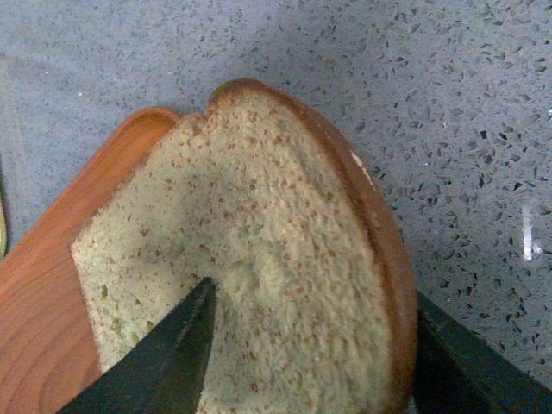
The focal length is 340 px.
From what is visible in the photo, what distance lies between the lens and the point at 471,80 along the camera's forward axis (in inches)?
4.04

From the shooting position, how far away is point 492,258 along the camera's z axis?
0.318ft

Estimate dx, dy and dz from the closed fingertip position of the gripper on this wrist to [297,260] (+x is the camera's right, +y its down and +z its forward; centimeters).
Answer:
(-0.3, -1.0, -1.6)

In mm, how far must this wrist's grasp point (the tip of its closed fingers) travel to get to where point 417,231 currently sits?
40

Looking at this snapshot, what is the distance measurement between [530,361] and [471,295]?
0.02 meters

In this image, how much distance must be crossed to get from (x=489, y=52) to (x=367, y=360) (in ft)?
0.31

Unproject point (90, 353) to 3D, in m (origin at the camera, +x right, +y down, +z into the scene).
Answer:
(-0.099, 0.075, 0.180)

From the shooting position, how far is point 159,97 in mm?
172

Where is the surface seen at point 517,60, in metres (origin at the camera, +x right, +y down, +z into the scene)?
(0.069, -0.043, 0.097)

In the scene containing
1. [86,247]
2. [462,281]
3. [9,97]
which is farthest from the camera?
[9,97]

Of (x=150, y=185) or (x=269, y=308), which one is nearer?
(x=269, y=308)

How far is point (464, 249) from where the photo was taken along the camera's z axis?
0.329 ft

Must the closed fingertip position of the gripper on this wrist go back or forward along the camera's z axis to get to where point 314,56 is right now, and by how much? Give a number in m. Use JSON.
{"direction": "forward", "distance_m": 0.029}

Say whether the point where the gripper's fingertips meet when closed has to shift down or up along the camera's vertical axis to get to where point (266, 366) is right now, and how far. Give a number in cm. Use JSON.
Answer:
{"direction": "down", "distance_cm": 1.9}

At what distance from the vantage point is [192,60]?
0.16 meters

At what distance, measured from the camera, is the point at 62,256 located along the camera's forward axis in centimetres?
20.1

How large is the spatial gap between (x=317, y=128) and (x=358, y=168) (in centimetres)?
1.4

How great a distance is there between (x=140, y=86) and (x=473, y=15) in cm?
15.3

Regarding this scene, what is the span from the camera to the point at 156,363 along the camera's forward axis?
0.07 metres

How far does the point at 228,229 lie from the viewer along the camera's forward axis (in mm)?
99

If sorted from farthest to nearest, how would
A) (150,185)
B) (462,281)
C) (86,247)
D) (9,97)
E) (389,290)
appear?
(9,97), (86,247), (150,185), (462,281), (389,290)

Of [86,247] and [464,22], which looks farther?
[86,247]

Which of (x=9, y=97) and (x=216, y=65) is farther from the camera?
(x=9, y=97)

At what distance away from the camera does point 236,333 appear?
3.83 inches

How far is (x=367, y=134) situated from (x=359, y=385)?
78 mm

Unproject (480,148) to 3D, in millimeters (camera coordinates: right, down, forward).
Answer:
(60, -18, 100)

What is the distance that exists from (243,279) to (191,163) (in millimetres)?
41
